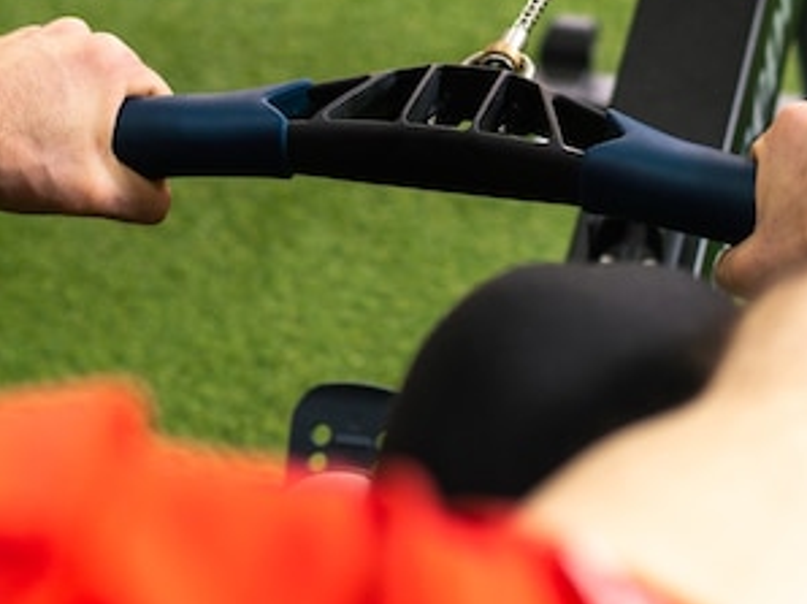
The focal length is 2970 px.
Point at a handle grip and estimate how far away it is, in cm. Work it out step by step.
Pixel: (445, 147)
Endpoints: (120, 109), (754, 174)
Size in pixels = sqrt((754 - 120)^2 + (174 - 109)^2) = 637 px
True size ≈ 28.0 cm
Depth = focal length * true size / size in pixels = 2970 * 28.0 / 637 = 130.5 cm
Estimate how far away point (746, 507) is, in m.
0.935
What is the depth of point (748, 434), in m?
0.964
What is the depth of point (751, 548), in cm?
92.3
